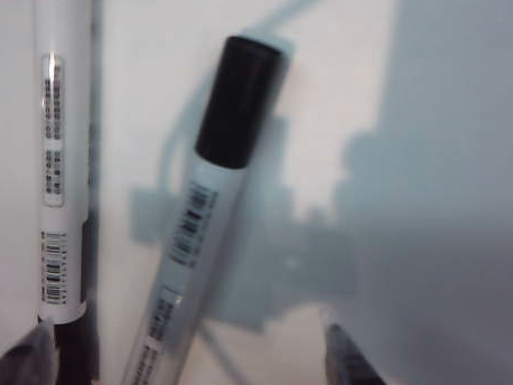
<question>How far ahead, along the approach direction, is the marker at (249, 63) from the gripper fingers?</question>
<answer>approximately 0.048m</answer>
<question>how much do we translate the arm in the plane perpendicular to the gripper's axis to target the marker at (249, 63)</question>
<answer>0.011m right and 0.034m up</answer>
